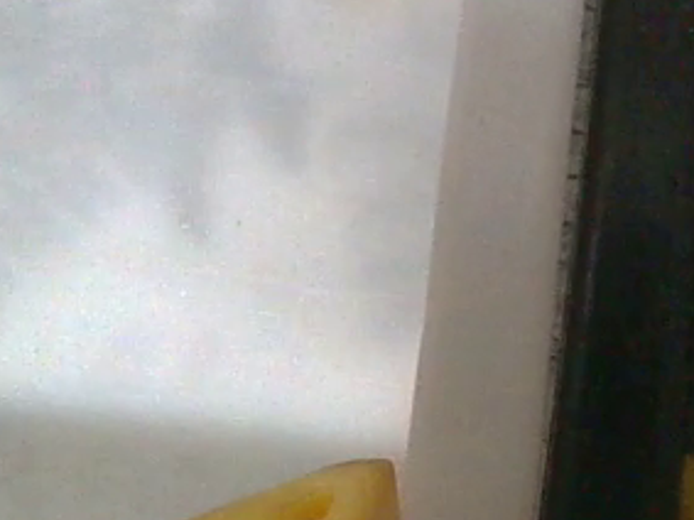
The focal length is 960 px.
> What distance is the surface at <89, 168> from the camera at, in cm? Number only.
16.7
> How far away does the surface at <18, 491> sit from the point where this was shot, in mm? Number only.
164
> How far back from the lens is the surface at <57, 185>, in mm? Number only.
168
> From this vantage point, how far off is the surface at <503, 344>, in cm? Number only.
8.0
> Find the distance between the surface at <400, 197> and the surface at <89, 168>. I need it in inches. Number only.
2.1
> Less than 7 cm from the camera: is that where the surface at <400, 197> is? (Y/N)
N
